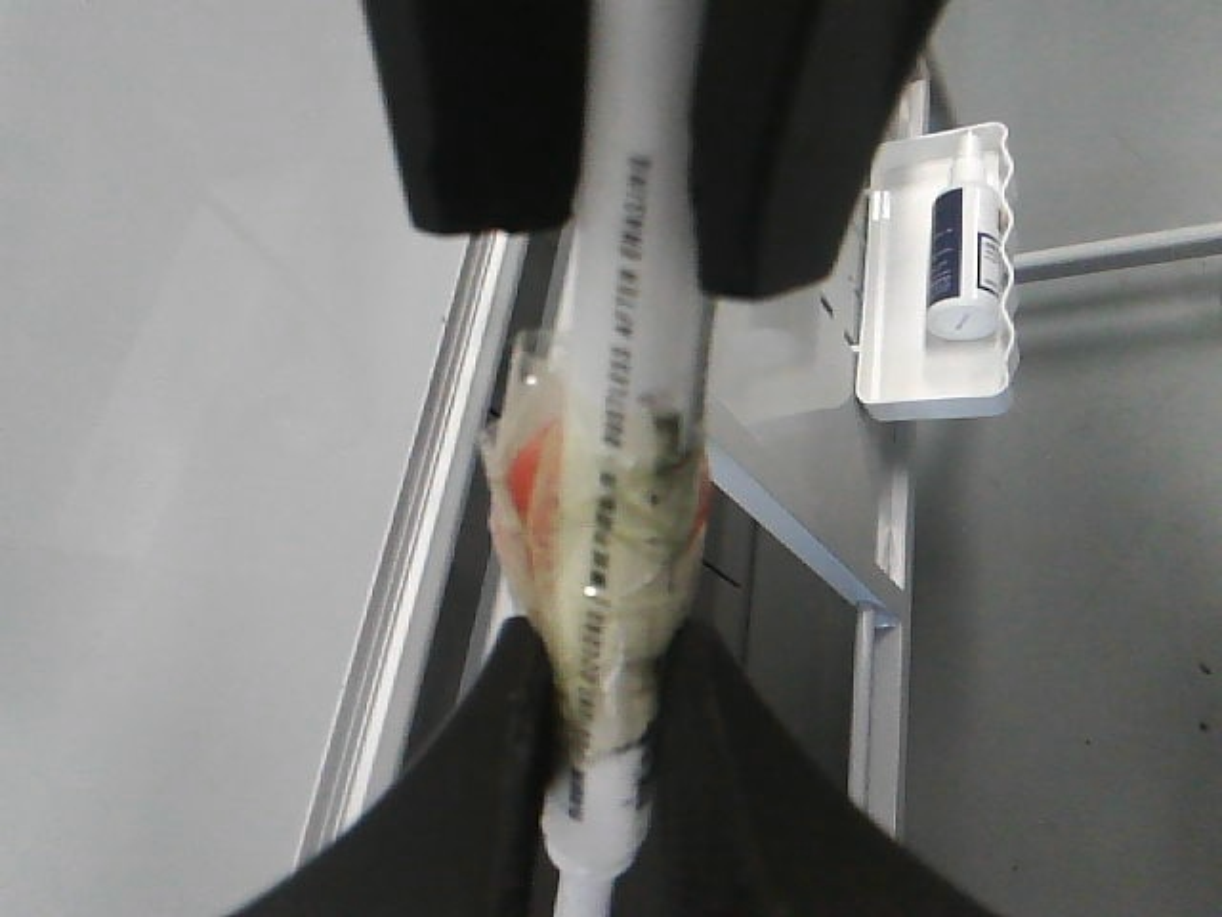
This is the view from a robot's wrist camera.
1. If I poke the left side of the barrel, as seen in the image, does it move closer to the bottle at (965, 251)?
yes
2. Taking horizontal pixel position as a number rising toward the right, does the bottle at (965, 251) score lower than the barrel?
no
